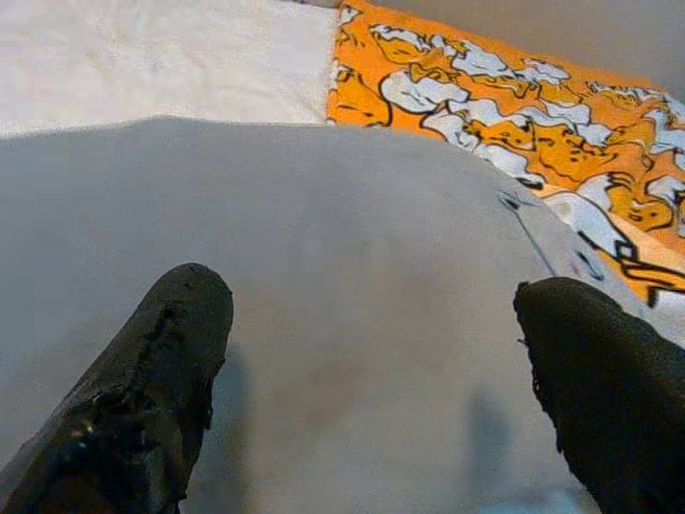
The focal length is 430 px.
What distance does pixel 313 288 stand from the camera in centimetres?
13.8

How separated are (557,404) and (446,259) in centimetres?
8.1

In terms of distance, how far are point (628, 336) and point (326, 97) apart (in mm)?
579

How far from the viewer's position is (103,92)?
0.48 meters

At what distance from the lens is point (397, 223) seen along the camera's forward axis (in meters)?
0.16

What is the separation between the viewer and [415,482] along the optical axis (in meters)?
0.13

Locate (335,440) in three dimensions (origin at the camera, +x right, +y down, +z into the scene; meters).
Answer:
(-0.001, 0.052, 0.123)

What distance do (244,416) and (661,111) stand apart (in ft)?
3.19

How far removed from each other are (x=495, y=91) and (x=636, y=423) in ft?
2.60

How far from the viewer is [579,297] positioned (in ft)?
0.28

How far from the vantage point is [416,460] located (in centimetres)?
13.0

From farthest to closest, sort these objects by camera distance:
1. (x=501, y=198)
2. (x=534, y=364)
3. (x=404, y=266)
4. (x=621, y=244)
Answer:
1. (x=621, y=244)
2. (x=501, y=198)
3. (x=404, y=266)
4. (x=534, y=364)

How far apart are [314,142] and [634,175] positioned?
0.56m

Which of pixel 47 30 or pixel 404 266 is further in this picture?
pixel 47 30

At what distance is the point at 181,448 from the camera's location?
0.07 m

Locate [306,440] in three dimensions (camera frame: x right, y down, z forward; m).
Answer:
(-0.009, 0.051, 0.121)

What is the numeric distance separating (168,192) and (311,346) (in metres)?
0.07

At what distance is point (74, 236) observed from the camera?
0.13 metres

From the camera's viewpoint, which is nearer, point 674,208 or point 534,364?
point 534,364

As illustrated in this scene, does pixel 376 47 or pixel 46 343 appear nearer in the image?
pixel 46 343

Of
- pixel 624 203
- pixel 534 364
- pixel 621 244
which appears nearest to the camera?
pixel 534 364

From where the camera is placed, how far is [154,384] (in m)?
0.06

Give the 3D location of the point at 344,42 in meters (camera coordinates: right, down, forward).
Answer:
(0.009, -0.385, 0.780)
